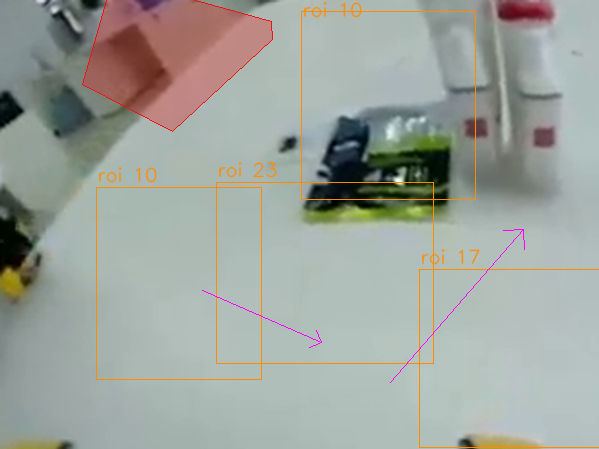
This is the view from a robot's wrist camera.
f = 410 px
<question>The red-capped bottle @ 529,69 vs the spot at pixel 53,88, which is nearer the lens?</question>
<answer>red-capped bottle @ 529,69</answer>
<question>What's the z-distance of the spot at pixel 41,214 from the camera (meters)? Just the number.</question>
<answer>1.724</answer>
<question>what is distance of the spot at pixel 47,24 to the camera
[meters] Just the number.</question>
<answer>3.501</answer>
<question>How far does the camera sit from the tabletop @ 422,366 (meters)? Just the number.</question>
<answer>0.205</answer>
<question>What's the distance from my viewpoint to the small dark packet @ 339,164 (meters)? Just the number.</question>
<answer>0.355</answer>
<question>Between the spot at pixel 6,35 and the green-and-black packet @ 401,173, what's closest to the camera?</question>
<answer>green-and-black packet @ 401,173</answer>
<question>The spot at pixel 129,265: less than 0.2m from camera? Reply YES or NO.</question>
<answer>NO.</answer>
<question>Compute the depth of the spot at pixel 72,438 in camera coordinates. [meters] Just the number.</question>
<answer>0.248</answer>
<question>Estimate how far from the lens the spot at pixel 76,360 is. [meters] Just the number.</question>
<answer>0.309</answer>
